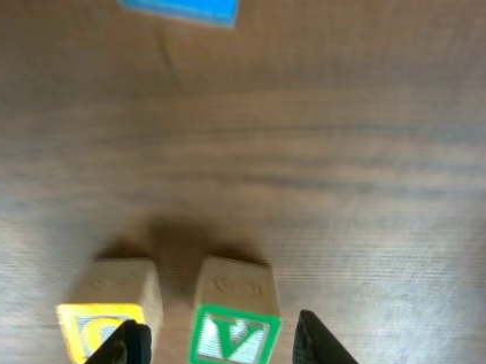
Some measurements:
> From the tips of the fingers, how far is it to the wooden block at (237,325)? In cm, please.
3.7 centimetres
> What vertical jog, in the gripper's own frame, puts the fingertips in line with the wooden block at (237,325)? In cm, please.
down: 2.2 centimetres
